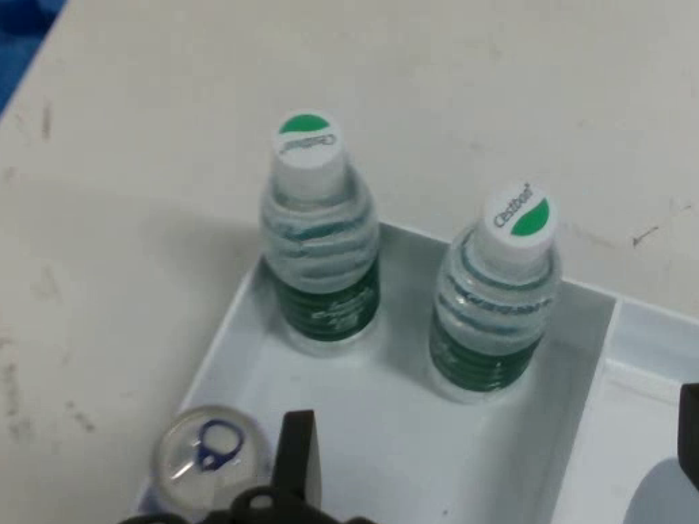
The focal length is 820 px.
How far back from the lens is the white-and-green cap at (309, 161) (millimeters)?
Maybe 341 millimeters.
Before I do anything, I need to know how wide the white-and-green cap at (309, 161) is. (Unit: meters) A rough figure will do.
About 0.03 meters, judging by the image.
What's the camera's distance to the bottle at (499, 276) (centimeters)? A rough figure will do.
35 centimeters or so.
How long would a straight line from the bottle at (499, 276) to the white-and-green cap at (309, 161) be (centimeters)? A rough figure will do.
My estimate is 9 centimeters.
